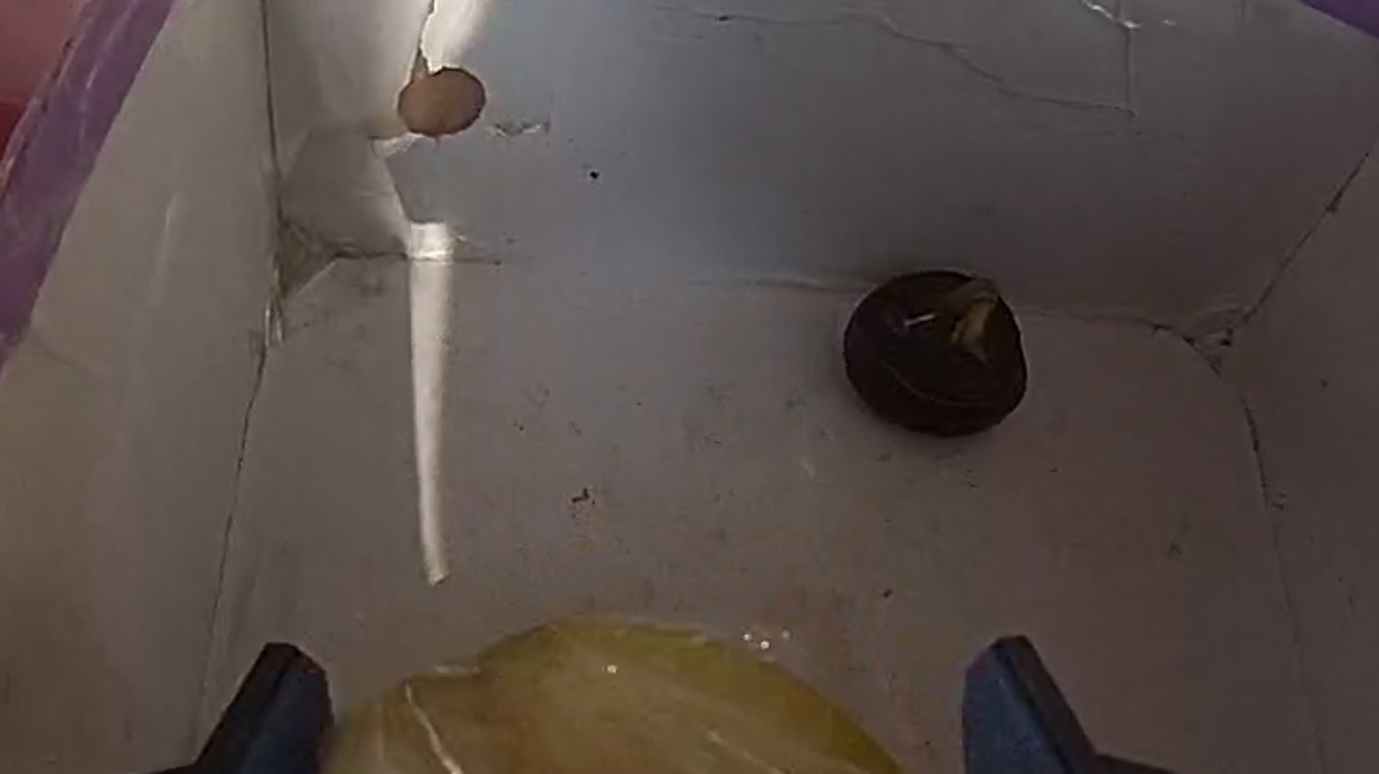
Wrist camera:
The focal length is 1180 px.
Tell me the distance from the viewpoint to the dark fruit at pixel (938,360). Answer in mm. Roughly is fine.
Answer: 249 millimetres
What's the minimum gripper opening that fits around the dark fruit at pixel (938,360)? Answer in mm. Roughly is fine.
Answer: 40 millimetres
